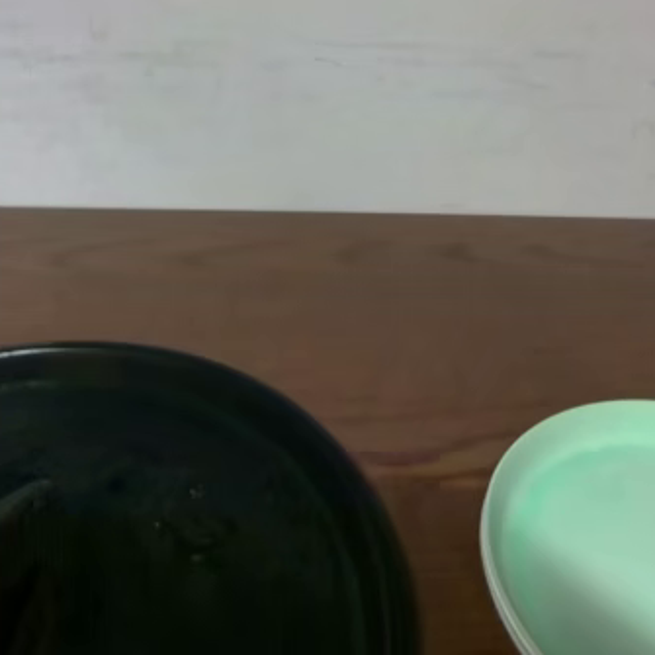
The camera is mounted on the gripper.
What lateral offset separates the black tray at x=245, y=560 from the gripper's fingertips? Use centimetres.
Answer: 5.6 to the left
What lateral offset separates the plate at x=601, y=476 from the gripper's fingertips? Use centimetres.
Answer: 11.4 to the right
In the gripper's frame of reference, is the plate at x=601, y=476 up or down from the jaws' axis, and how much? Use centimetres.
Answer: 14.1 down
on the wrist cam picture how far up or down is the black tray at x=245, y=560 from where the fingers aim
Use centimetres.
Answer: 14.6 down
